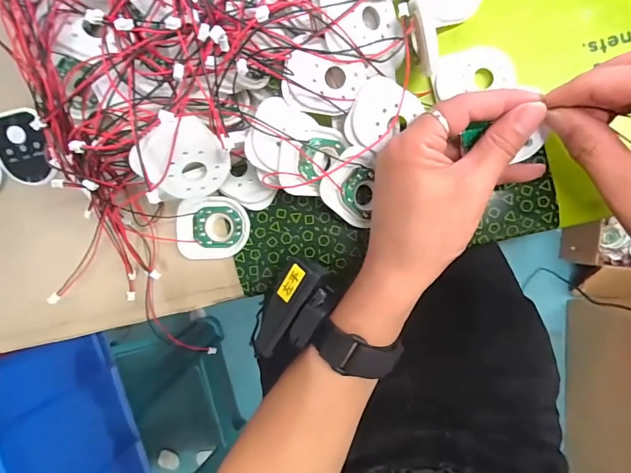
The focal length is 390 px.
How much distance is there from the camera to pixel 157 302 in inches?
12.52

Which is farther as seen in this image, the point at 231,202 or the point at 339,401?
the point at 231,202

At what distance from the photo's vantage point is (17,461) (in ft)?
1.41

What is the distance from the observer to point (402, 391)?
422 millimetres

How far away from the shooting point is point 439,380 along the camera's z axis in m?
0.42

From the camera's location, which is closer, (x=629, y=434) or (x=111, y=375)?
(x=111, y=375)

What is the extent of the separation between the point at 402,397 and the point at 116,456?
0.46 meters

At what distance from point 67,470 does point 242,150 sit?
0.51 m

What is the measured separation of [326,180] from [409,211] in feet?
0.23

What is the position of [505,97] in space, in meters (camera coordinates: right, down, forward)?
(0.109, -0.080, 0.225)

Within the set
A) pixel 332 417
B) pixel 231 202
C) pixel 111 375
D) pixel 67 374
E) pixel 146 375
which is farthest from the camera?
pixel 146 375

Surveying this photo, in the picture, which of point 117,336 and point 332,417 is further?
point 117,336

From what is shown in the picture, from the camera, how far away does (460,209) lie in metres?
0.22

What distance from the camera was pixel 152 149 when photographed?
0.22 meters

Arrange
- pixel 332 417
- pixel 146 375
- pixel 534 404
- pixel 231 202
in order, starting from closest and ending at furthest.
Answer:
pixel 332 417, pixel 231 202, pixel 534 404, pixel 146 375

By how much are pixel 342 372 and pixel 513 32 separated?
0.886 ft

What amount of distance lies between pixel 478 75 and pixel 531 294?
0.96 metres

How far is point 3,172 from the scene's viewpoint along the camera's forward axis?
312 millimetres

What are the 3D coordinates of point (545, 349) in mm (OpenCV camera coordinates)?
(270, 133, 460)

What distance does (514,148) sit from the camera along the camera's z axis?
0.23 meters

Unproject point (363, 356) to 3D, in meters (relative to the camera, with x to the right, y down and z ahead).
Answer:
(0.030, 0.075, 0.246)

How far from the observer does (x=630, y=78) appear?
186mm

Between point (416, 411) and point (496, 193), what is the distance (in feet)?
0.82
